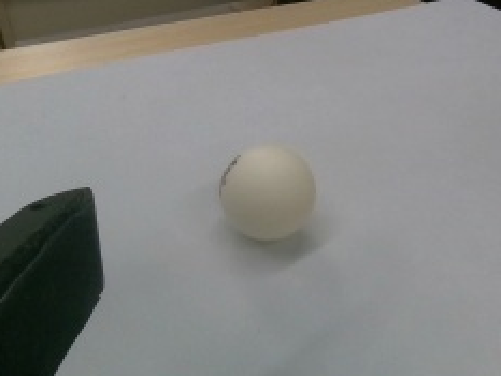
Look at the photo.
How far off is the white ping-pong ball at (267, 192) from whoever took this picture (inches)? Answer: It's roughly 7.1 in from the lens.
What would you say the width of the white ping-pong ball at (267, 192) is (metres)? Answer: 0.038 m
